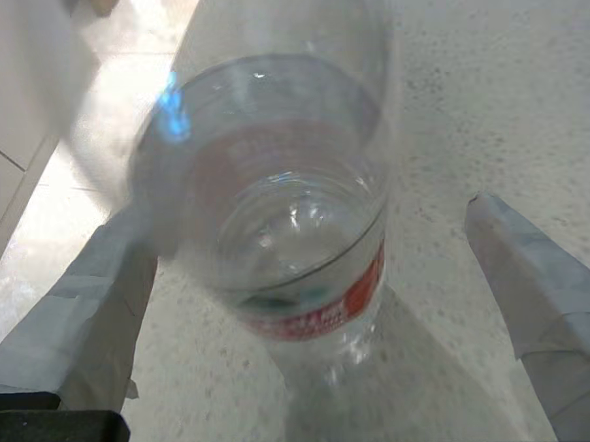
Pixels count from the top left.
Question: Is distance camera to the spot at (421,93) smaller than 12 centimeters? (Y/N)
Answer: N

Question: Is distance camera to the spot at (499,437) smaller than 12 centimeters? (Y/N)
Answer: N

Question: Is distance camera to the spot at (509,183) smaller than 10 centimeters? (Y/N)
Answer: N

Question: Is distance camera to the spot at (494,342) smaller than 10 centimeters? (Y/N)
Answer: N

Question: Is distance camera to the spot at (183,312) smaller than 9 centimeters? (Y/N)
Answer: N

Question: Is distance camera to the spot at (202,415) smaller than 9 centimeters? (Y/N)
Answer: N

